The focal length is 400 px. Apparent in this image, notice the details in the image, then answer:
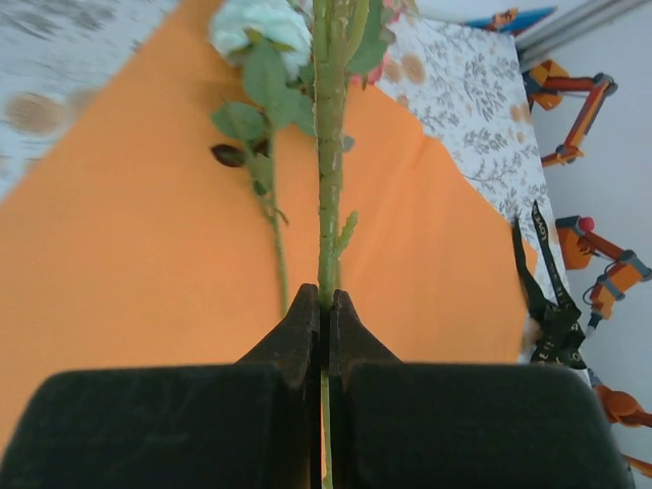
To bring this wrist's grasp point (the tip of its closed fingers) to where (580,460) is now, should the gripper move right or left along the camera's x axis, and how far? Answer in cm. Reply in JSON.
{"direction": "right", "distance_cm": 1.7}

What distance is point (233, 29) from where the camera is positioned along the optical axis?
302mm

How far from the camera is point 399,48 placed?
1.570 feet

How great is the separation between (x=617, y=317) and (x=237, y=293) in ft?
2.14

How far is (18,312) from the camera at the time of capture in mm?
247

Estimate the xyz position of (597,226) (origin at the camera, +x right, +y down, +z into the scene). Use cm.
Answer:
(45.9, -3.1, 65.8)

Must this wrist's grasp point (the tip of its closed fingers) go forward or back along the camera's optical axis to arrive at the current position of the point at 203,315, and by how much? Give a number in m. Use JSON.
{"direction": "forward", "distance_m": 0.161}

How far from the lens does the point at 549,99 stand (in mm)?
684

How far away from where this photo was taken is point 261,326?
336 mm

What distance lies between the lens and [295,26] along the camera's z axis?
0.31 metres

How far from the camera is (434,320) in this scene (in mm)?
455

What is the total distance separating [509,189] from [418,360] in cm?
30.1

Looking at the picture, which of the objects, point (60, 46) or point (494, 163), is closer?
point (60, 46)

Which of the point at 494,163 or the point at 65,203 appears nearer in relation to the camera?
the point at 65,203

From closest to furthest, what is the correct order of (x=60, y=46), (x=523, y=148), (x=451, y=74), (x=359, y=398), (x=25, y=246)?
(x=359, y=398), (x=25, y=246), (x=60, y=46), (x=451, y=74), (x=523, y=148)

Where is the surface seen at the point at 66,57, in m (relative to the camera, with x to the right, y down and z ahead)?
(-0.181, -0.133, 0.279)

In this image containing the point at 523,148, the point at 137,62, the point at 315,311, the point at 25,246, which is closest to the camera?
the point at 315,311

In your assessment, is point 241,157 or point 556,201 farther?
point 556,201

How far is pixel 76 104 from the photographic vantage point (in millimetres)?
279

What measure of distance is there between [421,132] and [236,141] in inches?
9.47

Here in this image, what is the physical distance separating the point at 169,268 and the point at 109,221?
0.175 feet

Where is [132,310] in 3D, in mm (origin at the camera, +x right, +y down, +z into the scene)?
(-135, 46, 284)

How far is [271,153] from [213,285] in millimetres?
120

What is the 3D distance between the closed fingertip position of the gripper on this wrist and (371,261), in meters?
0.27

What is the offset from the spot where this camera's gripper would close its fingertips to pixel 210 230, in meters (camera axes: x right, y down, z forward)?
(-0.092, -0.030, 0.173)

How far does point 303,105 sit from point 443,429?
339mm

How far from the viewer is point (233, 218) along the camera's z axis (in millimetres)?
334
